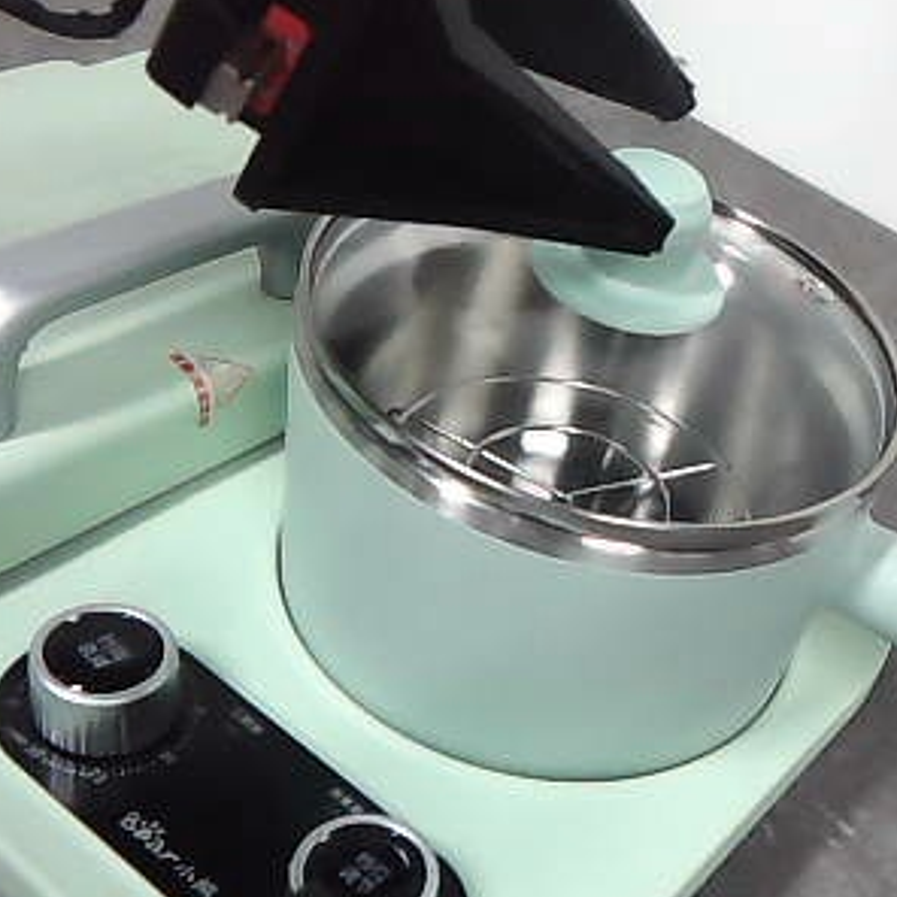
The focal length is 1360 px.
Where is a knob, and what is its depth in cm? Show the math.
Pixel: (101, 665)
Edges: (104, 607), (104, 756)
Apparent size = 756 - 607 = 149 px
True size ≈ 3.6 cm
Depth = focal length * true size / apparent size = 1360 * 3.6 / 149 = 32.9 cm
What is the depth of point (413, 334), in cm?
37.6
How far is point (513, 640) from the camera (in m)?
0.321
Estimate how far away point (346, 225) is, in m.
0.350
